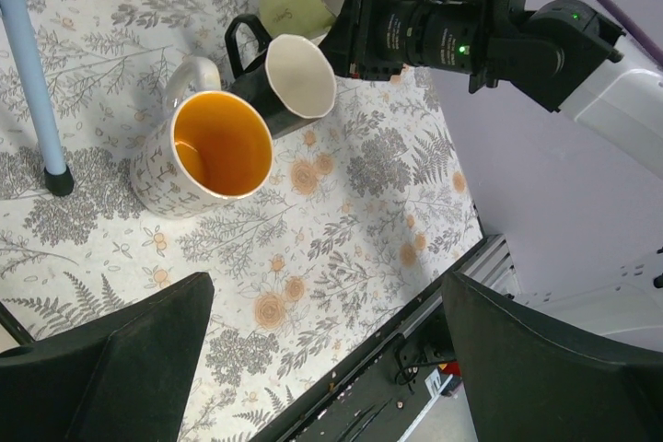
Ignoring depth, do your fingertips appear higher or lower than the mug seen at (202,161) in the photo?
Lower.
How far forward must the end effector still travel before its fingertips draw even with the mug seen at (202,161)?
9 in.
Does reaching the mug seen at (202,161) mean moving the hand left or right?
Left.
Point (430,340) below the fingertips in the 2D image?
Yes.
